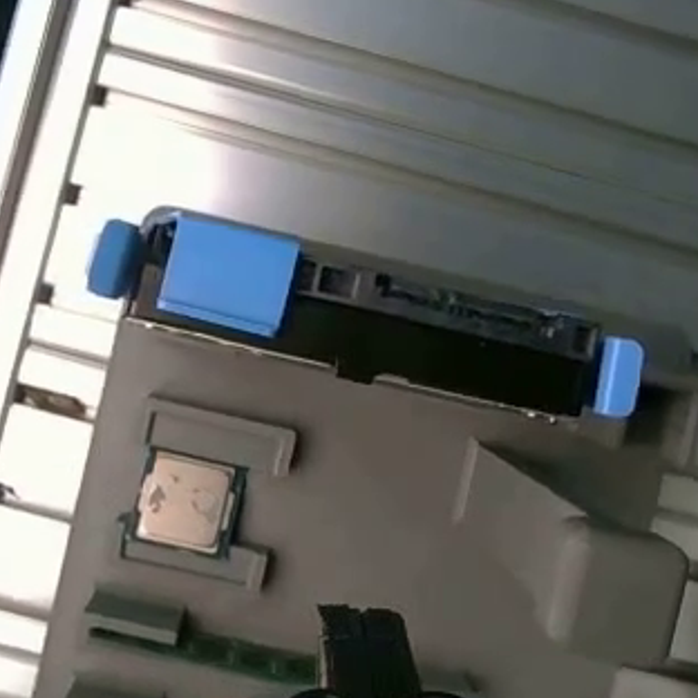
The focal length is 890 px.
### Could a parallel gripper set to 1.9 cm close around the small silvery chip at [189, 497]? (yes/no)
No.

